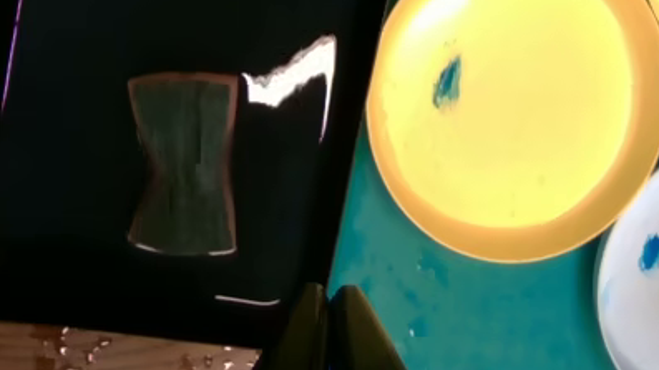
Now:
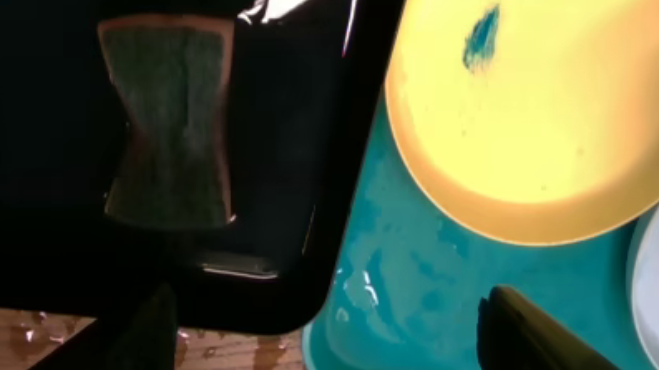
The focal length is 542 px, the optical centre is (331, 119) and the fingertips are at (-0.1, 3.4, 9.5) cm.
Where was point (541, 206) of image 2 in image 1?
[511, 229]
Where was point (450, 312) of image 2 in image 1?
[436, 338]
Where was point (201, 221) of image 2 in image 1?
[211, 248]
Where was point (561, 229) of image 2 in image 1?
[530, 249]
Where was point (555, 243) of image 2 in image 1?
[525, 260]
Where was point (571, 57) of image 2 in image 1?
[526, 99]
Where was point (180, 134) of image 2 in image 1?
[193, 169]
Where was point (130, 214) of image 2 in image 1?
[149, 242]
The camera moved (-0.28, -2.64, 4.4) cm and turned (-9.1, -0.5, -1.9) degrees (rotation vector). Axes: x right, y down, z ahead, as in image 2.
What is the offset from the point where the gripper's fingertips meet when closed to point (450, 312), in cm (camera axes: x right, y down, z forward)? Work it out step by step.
Same point in image 1: (436, 338)
Lens distortion: small
Corrected for the turn = (436, 338) rotated by (9.1, 0.5, 1.9) degrees = (430, 247)
Disparity in y = 247 - 312 = -65 px
Pixels from centre = 247 - 119 = 128 px
Depth = (focal length * move down - pixels from centre * move ahead) / disparity = (542 * (-2.64) - 128 * 4.4) / (-65) = (-1430.88 - 563.2) / (-65) = -1994.08 / (-65) = 30.7 cm
Right of the camera = (x - centre x) * depth / focal length = (450 - 331) * 30.7 / 542 = 6.7 cm
Down from the camera = (y - centre y) * depth / focal length = (312 - 119) * 30.7 / 542 = 10.9 cm
From the fingertips = (right, down, depth) - fingertips = (6.7, 10.9, 30.7) - (-0.1, 3.4, 9.5) = (6.8, 7.5, 21.2) cm
Is that point where the fingertips would close? no
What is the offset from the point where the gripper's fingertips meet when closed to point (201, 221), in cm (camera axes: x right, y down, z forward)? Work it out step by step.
Same point in image 1: (211, 248)
Lens distortion: small
Corrected for the turn = (211, 248) rotated by (9.1, 0.5, 1.9) degrees = (216, 156)
Disparity in y = 156 - 221 = -65 px
Pixels from centre = 156 - 119 = 37 px
Depth = (focal length * move down - pixels from centre * move ahead) / disparity = (542 * (-2.64) - 37 * 4.4) / (-65) = (-1430.88 - 162.8) / (-65) = -1593.68 / (-65) = 24.5 cm
Right of the camera = (x - centre x) * depth / focal length = (201 - 331) * 24.5 / 542 = -5.9 cm
Down from the camera = (y - centre y) * depth / focal length = (221 - 119) * 24.5 / 542 = 4.6 cm
From the fingertips = (right, down, depth) - fingertips = (-5.9, 4.6, 24.5) - (-0.1, 3.4, 9.5) = (-5.8, 1.2, 15.0) cm
Is that point where the fingertips would close? no
